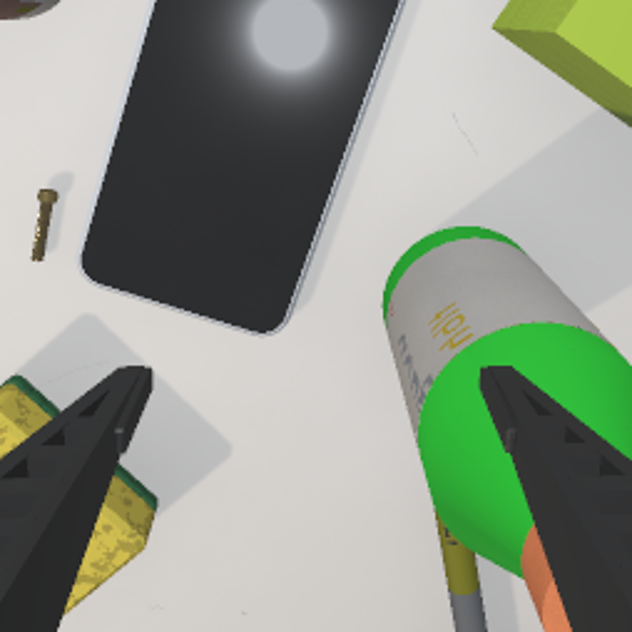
depth of the bolt at pixel (43, 222) = 25.2 cm
depth of the phone at pixel (252, 73) = 23.2 cm
depth of the bottle at pixel (523, 324) = 18.1 cm
depth of the marker at pixel (469, 618) = 30.4 cm
depth of the spot at (404, 294) = 23.8 cm
depth of the spot at (307, 68) = 23.2 cm
